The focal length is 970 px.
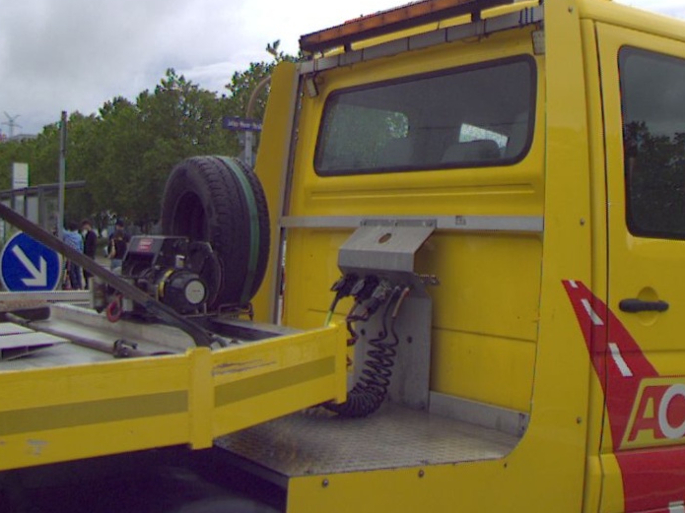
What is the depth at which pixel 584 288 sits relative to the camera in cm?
324

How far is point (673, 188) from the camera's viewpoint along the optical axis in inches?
140

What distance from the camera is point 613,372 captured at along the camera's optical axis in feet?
10.7

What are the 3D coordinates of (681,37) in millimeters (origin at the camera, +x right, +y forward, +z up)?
(1239, 3638, 773)

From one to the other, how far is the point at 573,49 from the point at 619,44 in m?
0.19

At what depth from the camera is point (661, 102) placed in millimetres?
3594

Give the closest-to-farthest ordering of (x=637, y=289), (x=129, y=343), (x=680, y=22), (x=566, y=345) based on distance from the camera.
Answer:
(x=129, y=343) < (x=566, y=345) < (x=637, y=289) < (x=680, y=22)

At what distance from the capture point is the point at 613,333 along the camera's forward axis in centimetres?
329

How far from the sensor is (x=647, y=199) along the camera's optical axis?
354cm

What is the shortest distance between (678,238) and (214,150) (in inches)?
66.0

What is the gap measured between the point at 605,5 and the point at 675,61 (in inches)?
14.7

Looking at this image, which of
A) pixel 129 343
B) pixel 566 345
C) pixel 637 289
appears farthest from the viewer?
pixel 637 289

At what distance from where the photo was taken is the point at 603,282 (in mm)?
3277

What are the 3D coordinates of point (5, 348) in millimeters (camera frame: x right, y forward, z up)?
(-990, 2795, -260)

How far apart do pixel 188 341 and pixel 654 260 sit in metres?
1.64

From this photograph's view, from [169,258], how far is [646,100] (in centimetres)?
175

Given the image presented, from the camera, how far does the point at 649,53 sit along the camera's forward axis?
3457mm

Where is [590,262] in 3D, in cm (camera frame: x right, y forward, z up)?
(81, 325, -2)

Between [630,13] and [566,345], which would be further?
[630,13]

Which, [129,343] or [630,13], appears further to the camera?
[630,13]

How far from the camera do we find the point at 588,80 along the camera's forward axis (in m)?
3.30

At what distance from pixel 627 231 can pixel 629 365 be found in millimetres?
436

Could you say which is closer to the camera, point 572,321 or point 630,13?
point 572,321
